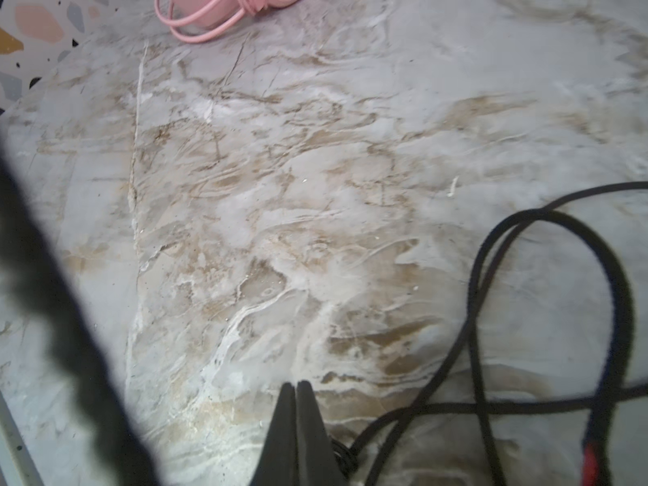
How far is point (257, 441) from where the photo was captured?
0.512 ft

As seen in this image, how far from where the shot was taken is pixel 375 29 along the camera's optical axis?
0.292 metres

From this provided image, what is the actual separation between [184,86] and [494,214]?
13.48 inches

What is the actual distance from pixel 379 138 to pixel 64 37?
62.3cm

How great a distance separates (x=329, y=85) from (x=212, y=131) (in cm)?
12.5

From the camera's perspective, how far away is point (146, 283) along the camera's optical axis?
0.689 ft

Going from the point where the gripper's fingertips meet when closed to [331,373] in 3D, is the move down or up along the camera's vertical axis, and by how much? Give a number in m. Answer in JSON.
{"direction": "down", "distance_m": 0.024}

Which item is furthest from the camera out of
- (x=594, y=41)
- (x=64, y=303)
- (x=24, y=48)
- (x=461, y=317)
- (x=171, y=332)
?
(x=24, y=48)

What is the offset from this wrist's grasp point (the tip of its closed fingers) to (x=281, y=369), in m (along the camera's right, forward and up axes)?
(-0.016, 0.076, -0.025)

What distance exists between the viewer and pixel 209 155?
0.257 metres

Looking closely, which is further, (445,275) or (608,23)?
(608,23)

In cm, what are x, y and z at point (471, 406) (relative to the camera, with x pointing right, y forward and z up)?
(7.5, 15.1, -7.9)

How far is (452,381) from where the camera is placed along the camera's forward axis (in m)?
0.157

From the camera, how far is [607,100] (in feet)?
0.702

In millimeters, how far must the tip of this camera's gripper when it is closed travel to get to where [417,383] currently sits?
92

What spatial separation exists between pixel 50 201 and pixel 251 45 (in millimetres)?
284

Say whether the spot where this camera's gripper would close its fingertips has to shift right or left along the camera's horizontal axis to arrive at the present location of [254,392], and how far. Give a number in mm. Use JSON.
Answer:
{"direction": "left", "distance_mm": 32}

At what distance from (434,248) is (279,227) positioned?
11.1 cm

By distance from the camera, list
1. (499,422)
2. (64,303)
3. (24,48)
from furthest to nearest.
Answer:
(24,48) → (64,303) → (499,422)

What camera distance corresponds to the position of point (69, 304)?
21.3 centimetres

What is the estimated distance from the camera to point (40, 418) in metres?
0.178

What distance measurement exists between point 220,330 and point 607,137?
0.289 meters

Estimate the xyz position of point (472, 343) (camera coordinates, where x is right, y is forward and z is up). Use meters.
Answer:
(0.082, 0.163, -0.052)

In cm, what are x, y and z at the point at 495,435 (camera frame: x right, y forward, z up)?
(8.4, 14.5, -8.9)

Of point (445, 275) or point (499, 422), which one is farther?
point (445, 275)

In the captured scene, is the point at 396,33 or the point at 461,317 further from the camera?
the point at 396,33

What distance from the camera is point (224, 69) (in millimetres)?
311
